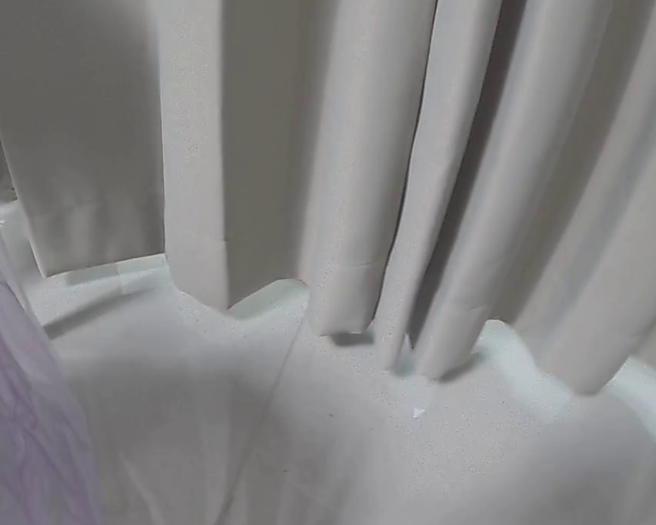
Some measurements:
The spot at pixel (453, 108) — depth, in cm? 23.1 cm.
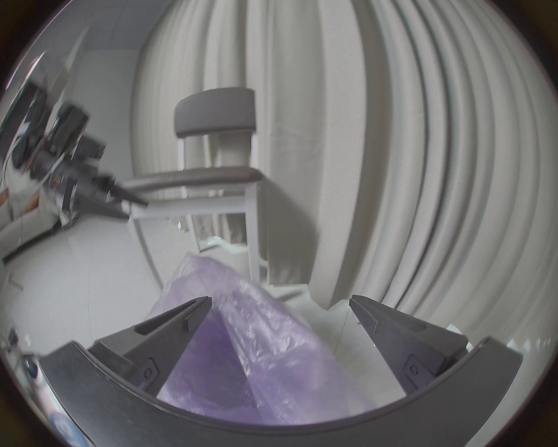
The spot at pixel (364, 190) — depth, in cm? 30.1 cm.
